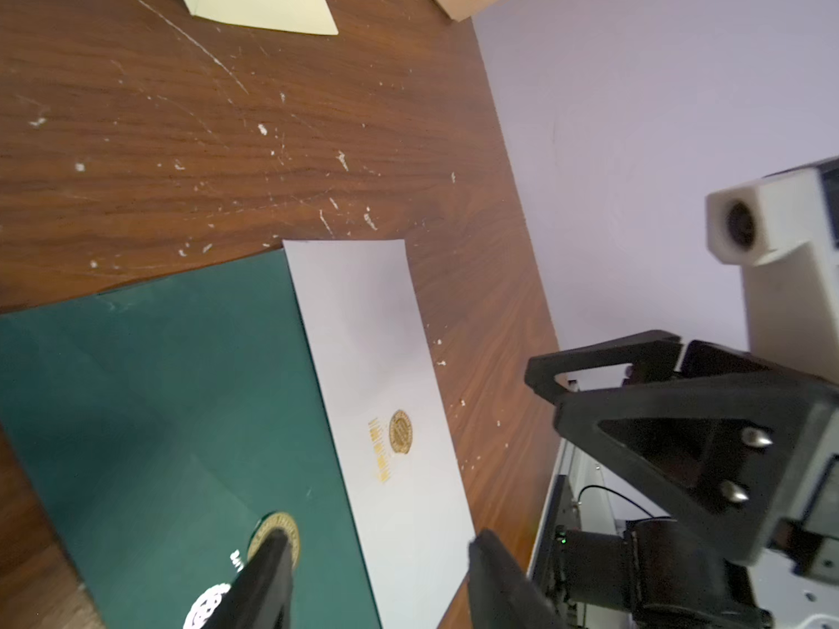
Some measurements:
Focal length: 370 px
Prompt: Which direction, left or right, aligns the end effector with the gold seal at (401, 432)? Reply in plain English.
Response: Relative to the end effector, the gold seal at (401, 432) falls on the right.

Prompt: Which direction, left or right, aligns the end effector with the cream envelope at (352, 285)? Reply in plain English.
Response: Relative to the end effector, the cream envelope at (352, 285) falls on the left.

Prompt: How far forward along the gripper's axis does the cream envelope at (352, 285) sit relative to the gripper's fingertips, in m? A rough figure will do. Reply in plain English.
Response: In the gripper's forward direction, the gap from the tips to the cream envelope at (352, 285) measures 0.14 m.

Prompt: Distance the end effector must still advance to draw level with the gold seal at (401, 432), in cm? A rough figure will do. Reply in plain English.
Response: Moving straight along its axis, the tool tip reaches the level of the gold seal at (401, 432) after 11 cm.

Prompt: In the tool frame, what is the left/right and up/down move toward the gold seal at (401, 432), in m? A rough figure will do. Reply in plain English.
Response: The in-plane displacement from the gripper axis to the gold seal at (401, 432) amounts to 0.01 m right and 0.07 m down.

